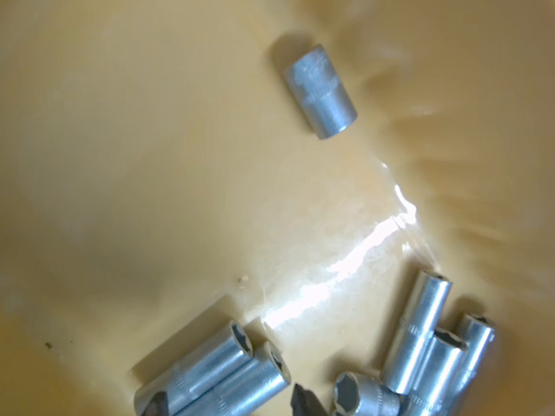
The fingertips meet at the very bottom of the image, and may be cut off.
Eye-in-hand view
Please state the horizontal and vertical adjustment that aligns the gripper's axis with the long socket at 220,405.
Approximately 0.4 centimetres to the left and 2.2 centimetres down.
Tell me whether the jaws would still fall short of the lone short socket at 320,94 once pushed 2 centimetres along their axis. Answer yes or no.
yes
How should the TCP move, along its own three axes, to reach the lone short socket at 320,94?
The fingertips will meet the lone short socket at 320,94 after a gripper-frame move of 2.7 centimetres to the right, 7.6 centimetres up and 4.2 centimetres forward.
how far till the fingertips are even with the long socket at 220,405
The long socket at 220,405 is 1.5 centimetres ahead.
